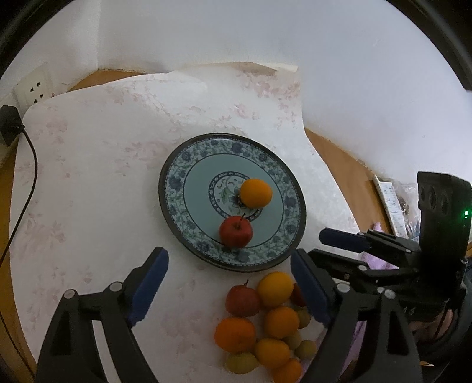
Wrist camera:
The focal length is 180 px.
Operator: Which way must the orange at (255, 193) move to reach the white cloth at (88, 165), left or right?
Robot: left
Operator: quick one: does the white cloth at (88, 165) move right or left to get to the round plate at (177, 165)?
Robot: right
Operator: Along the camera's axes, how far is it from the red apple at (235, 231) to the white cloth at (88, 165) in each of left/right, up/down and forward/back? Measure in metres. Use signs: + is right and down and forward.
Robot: -0.175, -0.070, +0.008
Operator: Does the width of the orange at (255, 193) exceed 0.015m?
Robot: Yes.
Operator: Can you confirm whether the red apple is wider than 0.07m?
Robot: No.
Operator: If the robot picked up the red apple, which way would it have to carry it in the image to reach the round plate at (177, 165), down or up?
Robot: up
